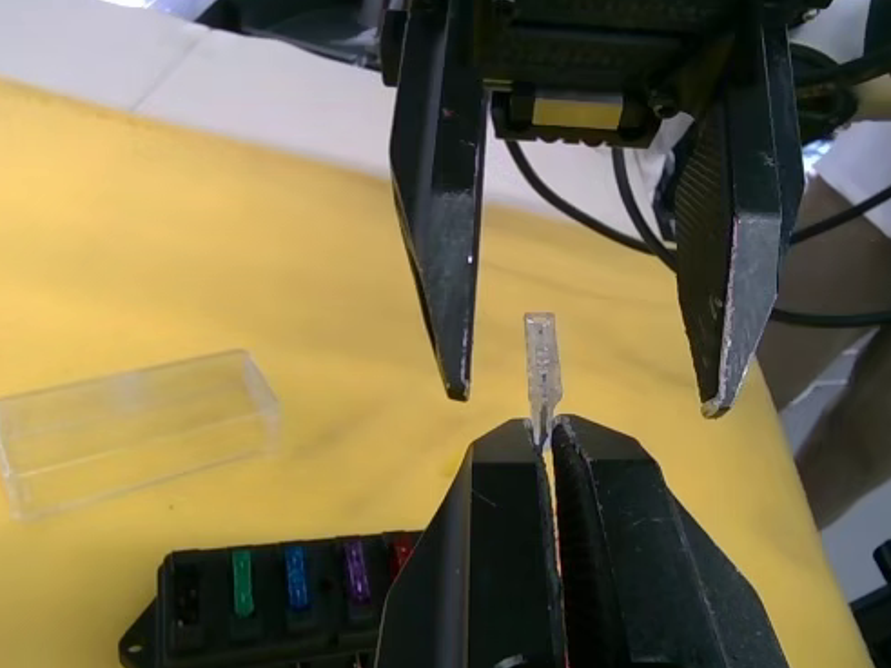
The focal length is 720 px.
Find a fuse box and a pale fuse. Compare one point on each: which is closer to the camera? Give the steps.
Fuse box: pixel (265, 630), depth: about 19.9 cm
Pale fuse: pixel (543, 373), depth: about 9.7 cm
Comparison: 9.7 < 19.9
Closer to the camera: pale fuse
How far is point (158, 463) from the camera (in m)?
0.274
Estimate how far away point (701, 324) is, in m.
0.119
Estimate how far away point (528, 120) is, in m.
0.156
